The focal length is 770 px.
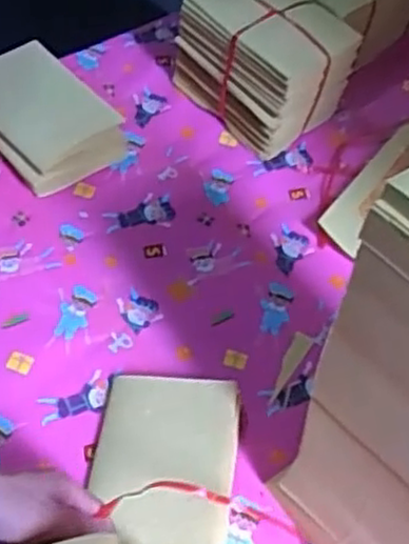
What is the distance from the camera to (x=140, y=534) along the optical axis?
0.573 meters

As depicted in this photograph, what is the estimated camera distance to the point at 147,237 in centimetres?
78.9

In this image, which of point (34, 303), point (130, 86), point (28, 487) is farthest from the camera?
point (130, 86)

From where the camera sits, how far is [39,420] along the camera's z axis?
0.671 metres

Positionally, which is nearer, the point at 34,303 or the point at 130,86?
the point at 34,303

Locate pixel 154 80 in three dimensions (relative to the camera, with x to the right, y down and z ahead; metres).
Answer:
(-0.059, -0.227, 0.899)

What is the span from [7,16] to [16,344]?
3.787ft

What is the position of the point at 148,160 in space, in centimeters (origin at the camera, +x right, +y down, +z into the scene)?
(-6.3, -12.4, 84.9)

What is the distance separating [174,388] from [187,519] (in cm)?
11.8

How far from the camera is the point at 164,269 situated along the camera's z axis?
2.533ft

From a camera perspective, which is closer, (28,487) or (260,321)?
(28,487)

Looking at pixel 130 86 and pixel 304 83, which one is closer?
pixel 304 83

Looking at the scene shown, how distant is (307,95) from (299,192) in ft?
0.344

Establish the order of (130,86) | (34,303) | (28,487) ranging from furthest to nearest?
1. (130,86)
2. (34,303)
3. (28,487)

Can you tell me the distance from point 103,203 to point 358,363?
402 millimetres

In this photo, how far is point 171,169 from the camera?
842 millimetres

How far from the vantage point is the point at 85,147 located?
0.780 metres

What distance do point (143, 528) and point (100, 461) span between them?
0.098 m

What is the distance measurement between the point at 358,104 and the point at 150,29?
0.273 metres

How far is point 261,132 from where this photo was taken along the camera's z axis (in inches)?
32.92

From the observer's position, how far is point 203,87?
865mm

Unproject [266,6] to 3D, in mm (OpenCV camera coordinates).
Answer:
(64, -278, 798)

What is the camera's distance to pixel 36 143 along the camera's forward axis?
0.772m
